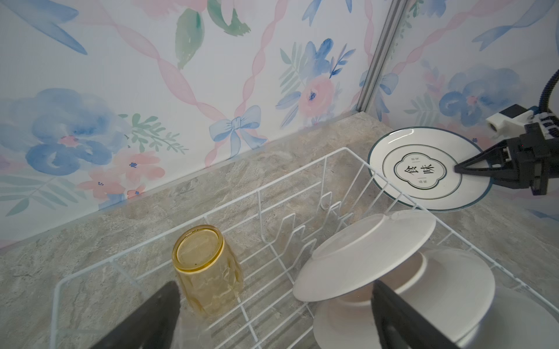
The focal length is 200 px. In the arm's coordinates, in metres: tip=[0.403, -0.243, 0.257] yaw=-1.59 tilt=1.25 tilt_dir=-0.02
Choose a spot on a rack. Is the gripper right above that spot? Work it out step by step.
Rack: at (276, 222)
Going straight down, the gripper lands: below the image
Gap right in the image ≈ 0.012 m
Gap up in the image ≈ 0.193 m
Image right, in the arm's axes = (cos(yaw), sin(yaw)) = (cos(-1.59), sin(-1.59)) = (-0.019, -1.000)
Image up, in the arm's axes = (-sin(yaw), cos(yaw)) = (1.000, -0.019)
Move = gap right * image right + gap up * image up = 0.012 * (-0.019, -1.000) + 0.193 * (1.000, -0.019) = (0.193, -0.016) m
New position = tip + move = (0.403, -0.243) + (0.193, -0.016) = (0.596, -0.259) m
Length of the move = sqrt(0.193^2 + (-0.016)^2) = 0.194 m
Lined up (within 0.02 m)? 0.194 >= 0.02, so no
